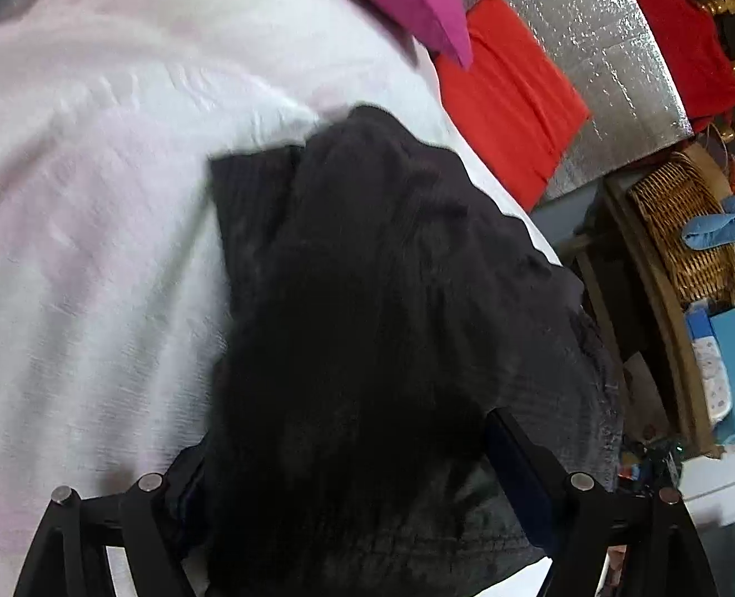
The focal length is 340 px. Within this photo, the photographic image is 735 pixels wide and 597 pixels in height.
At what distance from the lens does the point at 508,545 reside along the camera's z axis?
0.316ft

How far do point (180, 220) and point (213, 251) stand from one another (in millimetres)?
21

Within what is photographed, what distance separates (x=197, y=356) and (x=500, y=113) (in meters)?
0.66

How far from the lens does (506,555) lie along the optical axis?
9.5cm

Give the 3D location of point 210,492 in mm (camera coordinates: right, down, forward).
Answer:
(-41, 50, 72)

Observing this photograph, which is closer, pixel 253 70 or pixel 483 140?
pixel 253 70

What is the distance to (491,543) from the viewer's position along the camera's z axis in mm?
94

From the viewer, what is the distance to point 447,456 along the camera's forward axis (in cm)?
10.3

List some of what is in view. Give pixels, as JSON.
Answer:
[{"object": "black garment", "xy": [365, 338]}]

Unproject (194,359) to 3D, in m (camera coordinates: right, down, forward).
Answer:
(-0.062, 0.021, 0.110)

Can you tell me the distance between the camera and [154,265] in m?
0.11

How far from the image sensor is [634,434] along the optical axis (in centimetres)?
65.6

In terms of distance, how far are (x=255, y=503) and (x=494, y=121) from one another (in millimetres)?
674

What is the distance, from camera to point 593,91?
1.956 ft

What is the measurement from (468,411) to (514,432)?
2.3 cm

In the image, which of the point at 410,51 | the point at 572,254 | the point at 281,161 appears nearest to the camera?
the point at 281,161

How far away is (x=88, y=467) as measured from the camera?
69 millimetres

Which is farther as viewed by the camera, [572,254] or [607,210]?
[572,254]
